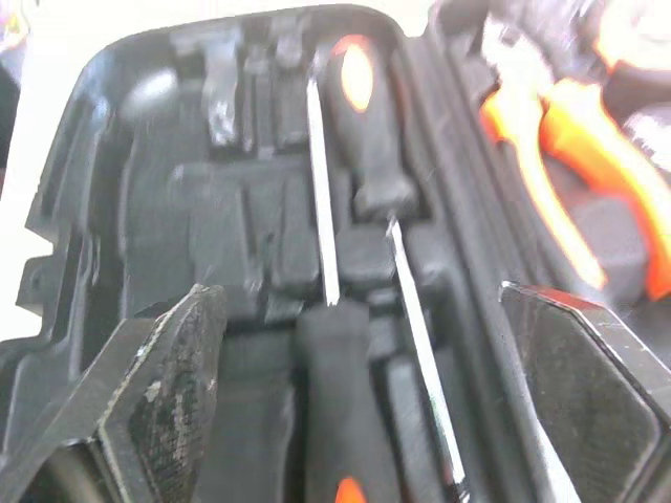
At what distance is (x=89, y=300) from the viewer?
0.442 feet

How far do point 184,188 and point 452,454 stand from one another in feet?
0.468

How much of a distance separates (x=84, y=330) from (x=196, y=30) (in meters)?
0.142

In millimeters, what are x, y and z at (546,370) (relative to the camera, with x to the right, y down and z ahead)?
(43, 24, 82)

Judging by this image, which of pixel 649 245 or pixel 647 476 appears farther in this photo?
pixel 649 245

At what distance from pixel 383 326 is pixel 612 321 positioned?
7.5 centimetres

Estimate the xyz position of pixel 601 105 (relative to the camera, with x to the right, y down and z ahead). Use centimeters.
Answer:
(10.6, -5.9, 16.0)

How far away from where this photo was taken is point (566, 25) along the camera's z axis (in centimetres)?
18.1

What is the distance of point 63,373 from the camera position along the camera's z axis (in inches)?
4.80

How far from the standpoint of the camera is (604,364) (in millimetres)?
64

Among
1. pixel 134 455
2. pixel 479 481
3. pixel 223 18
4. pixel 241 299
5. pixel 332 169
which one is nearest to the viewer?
pixel 134 455

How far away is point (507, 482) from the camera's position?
0.108 meters

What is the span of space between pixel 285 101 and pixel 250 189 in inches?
1.87

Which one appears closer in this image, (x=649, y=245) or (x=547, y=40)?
(x=649, y=245)

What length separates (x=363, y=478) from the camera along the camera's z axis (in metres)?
0.108

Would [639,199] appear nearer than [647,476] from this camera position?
No

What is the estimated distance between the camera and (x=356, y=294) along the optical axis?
5.57 inches

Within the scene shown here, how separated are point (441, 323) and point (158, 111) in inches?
6.24

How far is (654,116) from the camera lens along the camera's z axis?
0.513ft

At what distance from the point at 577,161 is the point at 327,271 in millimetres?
109

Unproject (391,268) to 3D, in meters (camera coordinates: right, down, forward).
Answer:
(0.019, 0.005, 0.141)

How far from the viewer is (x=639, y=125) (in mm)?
155

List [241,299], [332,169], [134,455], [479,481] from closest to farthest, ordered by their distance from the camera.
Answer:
[134,455] → [479,481] → [241,299] → [332,169]
